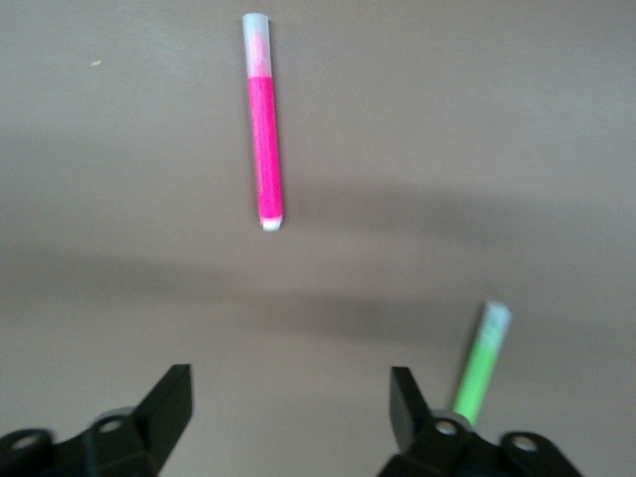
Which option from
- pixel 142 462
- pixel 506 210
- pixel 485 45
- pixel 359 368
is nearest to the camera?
pixel 142 462

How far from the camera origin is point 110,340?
0.987 feet

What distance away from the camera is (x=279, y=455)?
336 mm

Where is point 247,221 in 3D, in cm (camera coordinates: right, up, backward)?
(-5.2, 1.4, -27.7)

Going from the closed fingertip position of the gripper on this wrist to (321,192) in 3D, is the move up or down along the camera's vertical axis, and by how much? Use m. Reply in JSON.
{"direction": "up", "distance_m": 0.093}

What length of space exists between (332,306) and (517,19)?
23.1 cm

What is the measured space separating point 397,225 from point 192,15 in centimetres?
19.3

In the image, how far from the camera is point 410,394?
0.420ft

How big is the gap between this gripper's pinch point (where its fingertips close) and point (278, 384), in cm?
16.4

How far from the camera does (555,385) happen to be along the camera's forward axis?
1.054ft

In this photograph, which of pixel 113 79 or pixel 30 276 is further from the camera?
pixel 30 276

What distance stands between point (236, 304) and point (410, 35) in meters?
0.224

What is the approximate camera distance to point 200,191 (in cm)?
27.0

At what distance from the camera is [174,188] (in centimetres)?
26.9

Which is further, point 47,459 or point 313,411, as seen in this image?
point 313,411

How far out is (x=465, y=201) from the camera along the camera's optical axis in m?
0.276

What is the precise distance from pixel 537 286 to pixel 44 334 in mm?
386

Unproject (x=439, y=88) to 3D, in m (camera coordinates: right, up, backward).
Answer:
(0.079, 0.101, -0.255)

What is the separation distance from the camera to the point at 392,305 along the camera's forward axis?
298mm

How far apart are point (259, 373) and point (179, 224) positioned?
0.135 meters

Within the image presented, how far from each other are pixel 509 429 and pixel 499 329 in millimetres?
105

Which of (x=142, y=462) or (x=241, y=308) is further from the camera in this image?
(x=241, y=308)

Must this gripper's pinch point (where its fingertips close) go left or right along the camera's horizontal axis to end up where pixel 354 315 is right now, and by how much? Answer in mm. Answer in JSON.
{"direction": "right", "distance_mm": 37}

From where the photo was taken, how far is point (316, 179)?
0.885 ft

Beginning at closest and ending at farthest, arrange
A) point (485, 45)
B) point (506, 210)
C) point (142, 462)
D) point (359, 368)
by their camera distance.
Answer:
1. point (142, 462)
2. point (485, 45)
3. point (506, 210)
4. point (359, 368)

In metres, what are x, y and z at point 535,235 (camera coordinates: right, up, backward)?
(0.160, 0.004, -0.284)

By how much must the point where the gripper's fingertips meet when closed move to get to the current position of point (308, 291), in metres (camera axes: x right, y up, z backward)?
(0.002, 0.021, -0.129)
